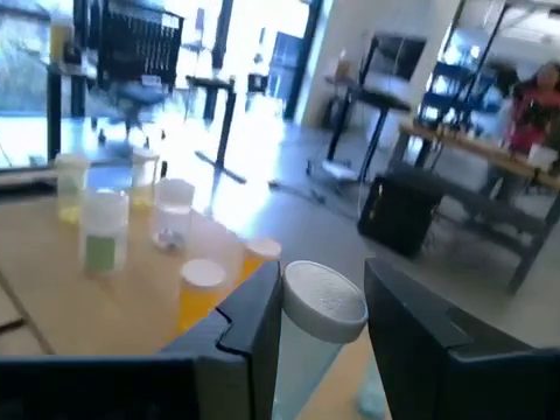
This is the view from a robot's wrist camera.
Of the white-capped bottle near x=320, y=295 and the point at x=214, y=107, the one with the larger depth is the point at x=214, y=107.
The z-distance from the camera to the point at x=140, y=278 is 0.3 metres.
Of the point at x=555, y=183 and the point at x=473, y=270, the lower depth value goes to the point at x=555, y=183.
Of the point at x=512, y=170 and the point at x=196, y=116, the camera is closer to the point at x=512, y=170.
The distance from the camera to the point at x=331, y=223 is 2.9 metres.
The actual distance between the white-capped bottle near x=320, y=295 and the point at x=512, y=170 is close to 2.9 metres.
